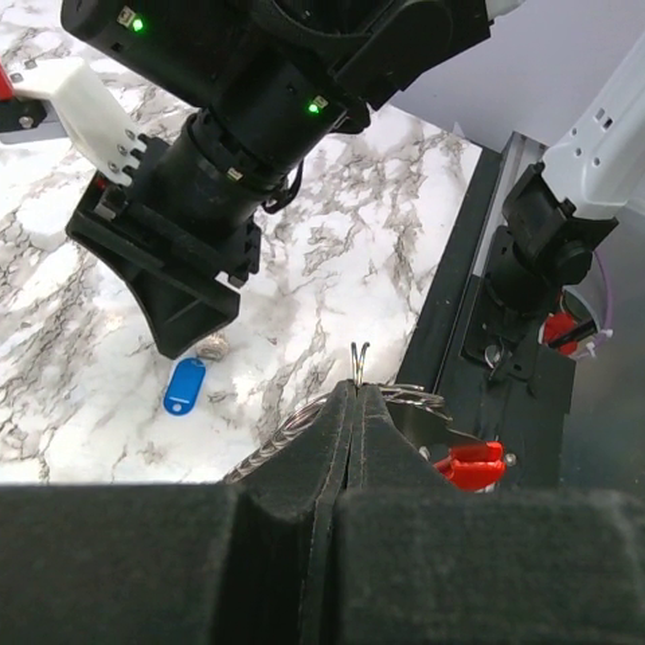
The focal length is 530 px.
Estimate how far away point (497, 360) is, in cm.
49.0
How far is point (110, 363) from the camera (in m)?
0.392
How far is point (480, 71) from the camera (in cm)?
68.4
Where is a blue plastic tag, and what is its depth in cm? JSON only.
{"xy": [182, 395], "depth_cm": 38.8}
